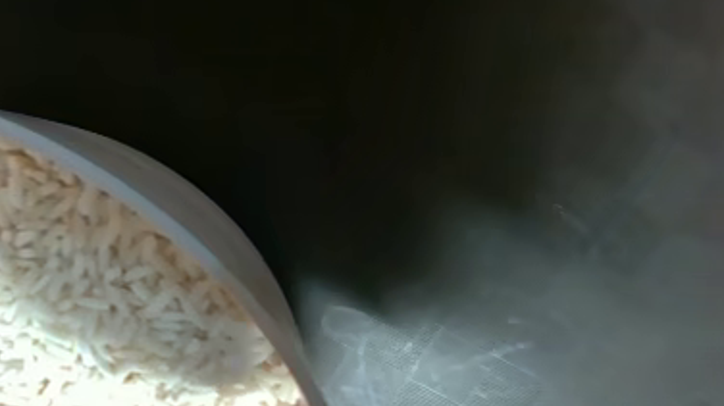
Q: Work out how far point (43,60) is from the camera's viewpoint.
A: 10.6 centimeters
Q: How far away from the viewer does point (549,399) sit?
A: 12.3 centimeters
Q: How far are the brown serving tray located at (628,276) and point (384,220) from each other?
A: 4.6 centimeters
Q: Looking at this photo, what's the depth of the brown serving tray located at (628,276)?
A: 11.7 centimeters
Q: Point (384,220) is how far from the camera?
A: 11.3 centimeters
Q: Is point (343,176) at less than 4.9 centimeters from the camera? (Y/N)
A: N
